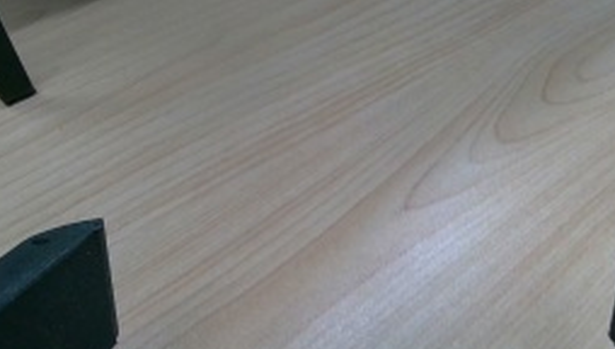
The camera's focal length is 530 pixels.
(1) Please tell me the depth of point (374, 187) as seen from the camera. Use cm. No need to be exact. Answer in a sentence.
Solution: The scene depth at point (374, 187) is 14 cm.
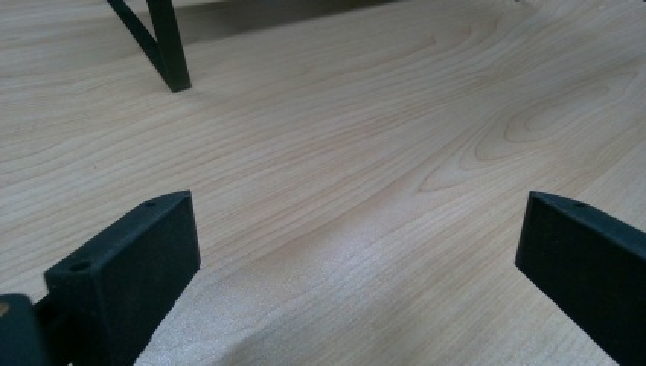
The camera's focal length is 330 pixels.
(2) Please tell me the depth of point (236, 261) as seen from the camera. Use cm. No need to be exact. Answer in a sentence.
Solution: The scene depth at point (236, 261) is 11 cm.
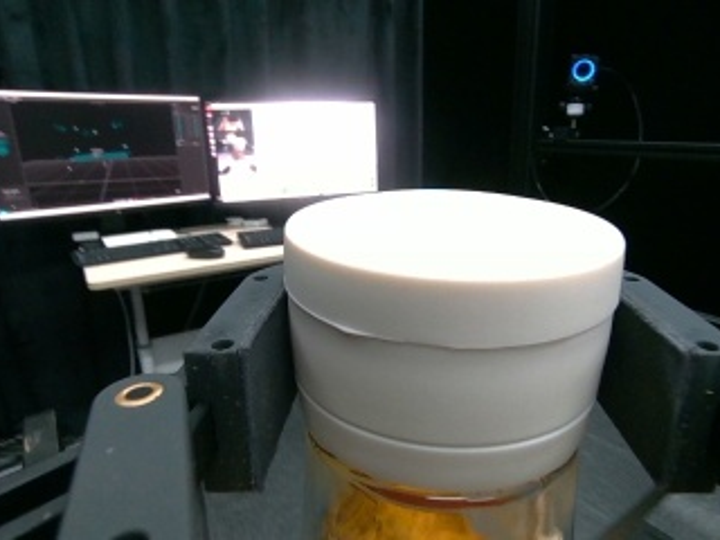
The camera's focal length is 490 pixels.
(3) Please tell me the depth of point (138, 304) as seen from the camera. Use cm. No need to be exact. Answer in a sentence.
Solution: The scene depth at point (138, 304) is 156 cm.
